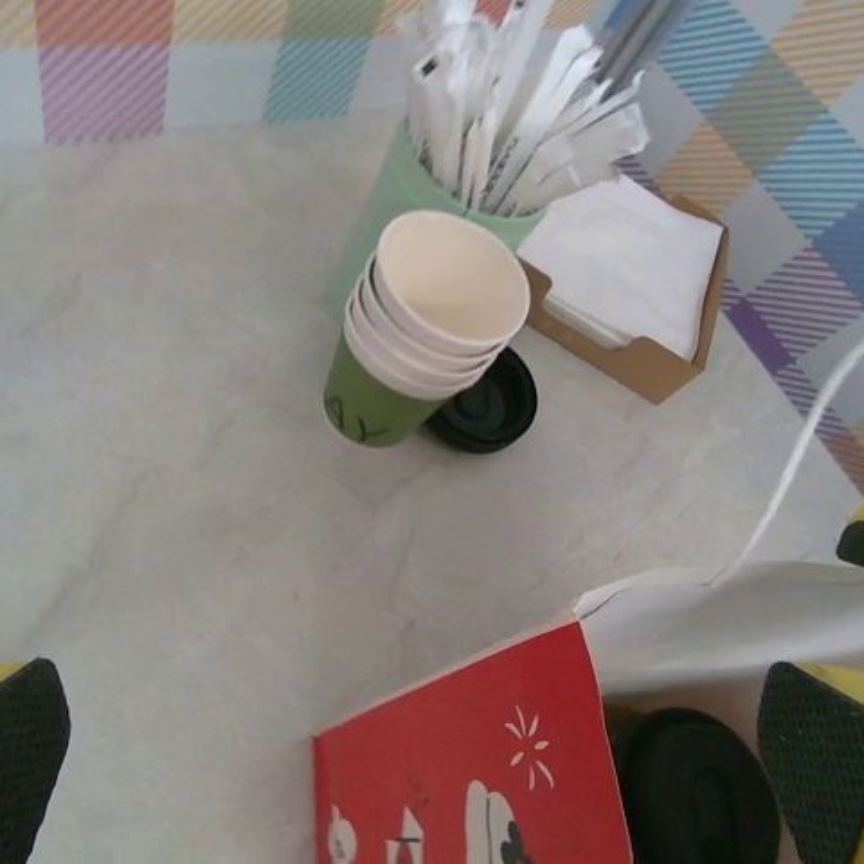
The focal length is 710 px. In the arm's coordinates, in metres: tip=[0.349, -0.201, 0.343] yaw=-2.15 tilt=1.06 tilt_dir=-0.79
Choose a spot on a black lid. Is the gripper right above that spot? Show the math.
Black lid: pixel (486, 414)
Spot straight below the gripper: (176, 834)
Offset right in the image ≈ 0.174 m
Offset up in the image ≈ 0.273 m
Image right, in the arm's axes = (cos(yaw), sin(yaw)) = (cos(-2.15), sin(-2.15)) = (-0.547, -0.837)
Image up, in the arm's axes = (-sin(yaw), cos(yaw)) = (0.837, -0.547)
Move = offset right × image right + offset up × image up = 0.174 × (-0.547, -0.837) + 0.273 × (0.837, -0.547) = (0.133, -0.295) m
Target = tip + move = (0.349, -0.201) + (0.133, -0.295) = (0.482, -0.496) m
Distance to move = √(0.133² + (-0.295)²) = 0.324 m
Lined up (within 0.02 m)? 0.324 ≥ 0.02, so no
